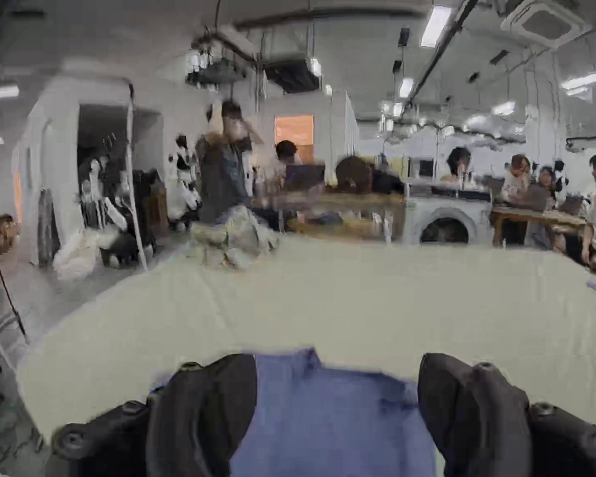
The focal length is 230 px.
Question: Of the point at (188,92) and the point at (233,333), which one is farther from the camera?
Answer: point at (188,92)

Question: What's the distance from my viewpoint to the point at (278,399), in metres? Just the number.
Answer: 0.28

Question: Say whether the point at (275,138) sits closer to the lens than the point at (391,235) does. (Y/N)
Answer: N

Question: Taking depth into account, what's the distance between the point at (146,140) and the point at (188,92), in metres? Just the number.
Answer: 1.53

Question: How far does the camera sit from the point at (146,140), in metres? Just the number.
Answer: 3.89

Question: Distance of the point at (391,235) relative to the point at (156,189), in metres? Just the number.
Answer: 4.09

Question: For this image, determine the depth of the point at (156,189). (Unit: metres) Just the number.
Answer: 3.82

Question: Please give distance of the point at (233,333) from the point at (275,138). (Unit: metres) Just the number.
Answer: 6.35

